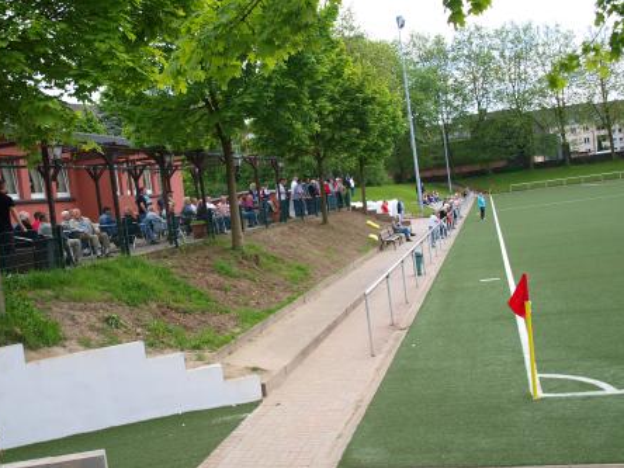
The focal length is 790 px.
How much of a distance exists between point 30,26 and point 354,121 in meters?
30.6

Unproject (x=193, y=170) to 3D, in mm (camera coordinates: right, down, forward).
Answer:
(-4387, -2333, 28990)

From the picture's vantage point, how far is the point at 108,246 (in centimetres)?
1815

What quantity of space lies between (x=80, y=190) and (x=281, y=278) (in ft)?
51.5

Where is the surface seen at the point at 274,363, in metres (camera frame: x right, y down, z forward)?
(-0.62, 2.13, 12.94)

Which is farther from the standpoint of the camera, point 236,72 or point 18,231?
point 18,231

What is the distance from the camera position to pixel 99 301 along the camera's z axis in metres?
14.2

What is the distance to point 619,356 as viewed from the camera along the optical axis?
1141cm

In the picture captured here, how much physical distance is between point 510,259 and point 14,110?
1858 cm

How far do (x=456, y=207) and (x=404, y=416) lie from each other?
43827 mm

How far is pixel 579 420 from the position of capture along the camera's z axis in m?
8.51

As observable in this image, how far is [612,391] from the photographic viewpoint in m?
9.56

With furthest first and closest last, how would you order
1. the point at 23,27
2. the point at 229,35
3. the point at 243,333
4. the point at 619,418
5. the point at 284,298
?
the point at 284,298
the point at 243,333
the point at 23,27
the point at 619,418
the point at 229,35

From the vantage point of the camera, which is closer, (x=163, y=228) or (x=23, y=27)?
(x=23, y=27)

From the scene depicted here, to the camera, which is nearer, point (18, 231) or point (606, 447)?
point (606, 447)

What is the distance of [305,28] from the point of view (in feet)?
23.1

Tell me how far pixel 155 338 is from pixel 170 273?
13.6ft

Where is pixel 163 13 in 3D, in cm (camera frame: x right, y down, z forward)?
(-235, -349, 1246)

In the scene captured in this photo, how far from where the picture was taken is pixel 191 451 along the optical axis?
9005 mm

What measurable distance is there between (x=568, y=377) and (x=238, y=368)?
5010mm

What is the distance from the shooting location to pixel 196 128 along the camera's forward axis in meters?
21.5

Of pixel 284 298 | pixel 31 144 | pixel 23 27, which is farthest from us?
pixel 284 298

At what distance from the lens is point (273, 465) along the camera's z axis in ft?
26.8
